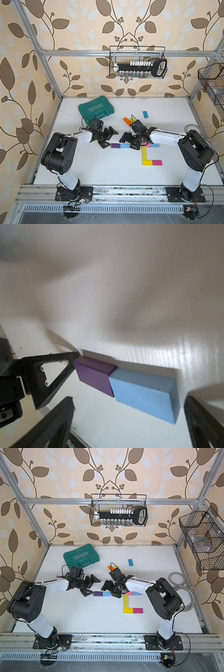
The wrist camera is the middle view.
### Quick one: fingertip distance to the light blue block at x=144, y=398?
~14 mm

